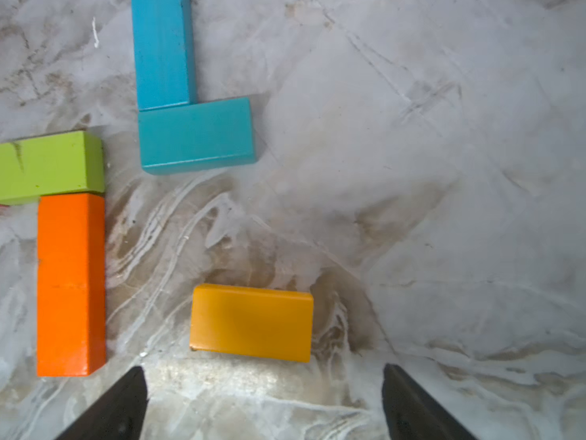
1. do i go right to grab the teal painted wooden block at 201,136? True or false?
false
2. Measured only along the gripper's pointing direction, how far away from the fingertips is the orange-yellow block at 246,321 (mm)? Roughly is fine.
35
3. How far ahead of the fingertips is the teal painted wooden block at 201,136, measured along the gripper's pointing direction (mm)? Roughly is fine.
80
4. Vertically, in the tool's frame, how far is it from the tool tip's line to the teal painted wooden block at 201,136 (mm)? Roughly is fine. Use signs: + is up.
66
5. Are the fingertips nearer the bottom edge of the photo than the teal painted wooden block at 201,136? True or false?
true
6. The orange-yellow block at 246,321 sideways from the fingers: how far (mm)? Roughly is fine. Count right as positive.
-11
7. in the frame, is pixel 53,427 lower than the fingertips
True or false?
true
